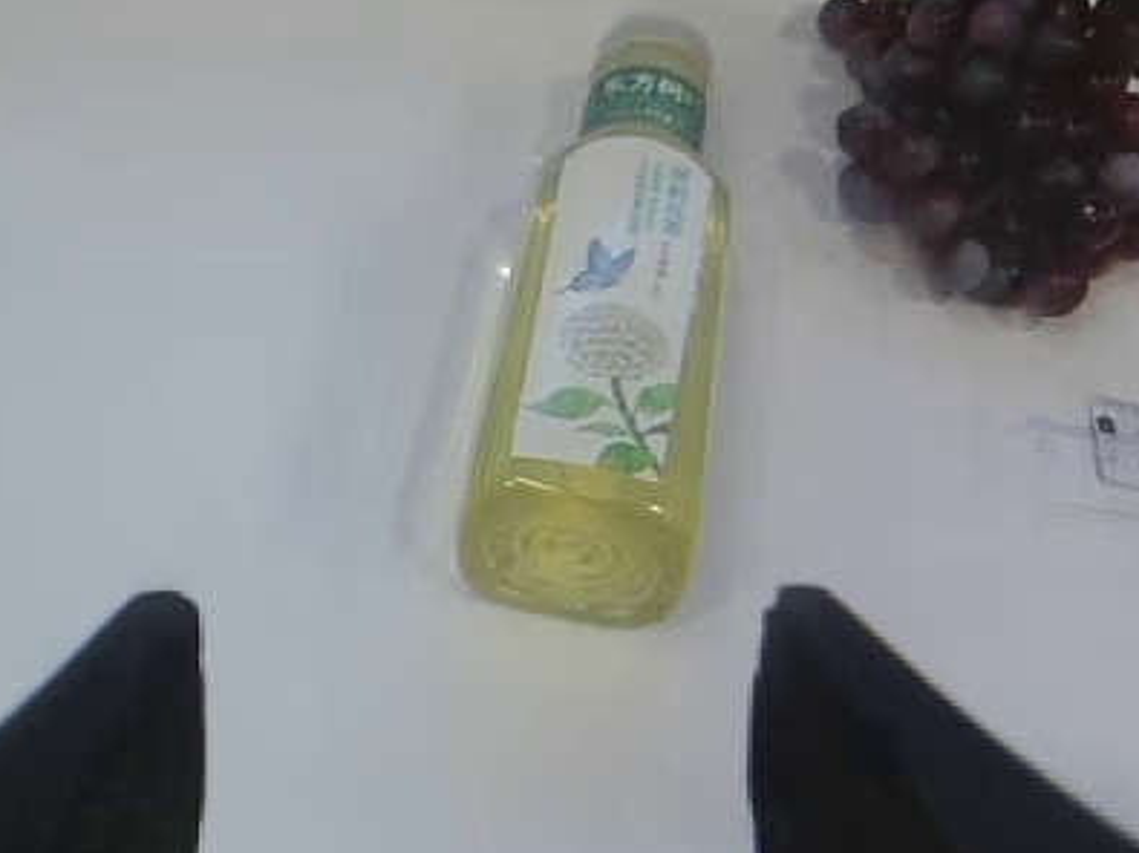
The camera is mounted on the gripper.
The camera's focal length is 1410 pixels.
Input: More than 4.1 cm wide: is that true of the bottle?
Output: Yes.
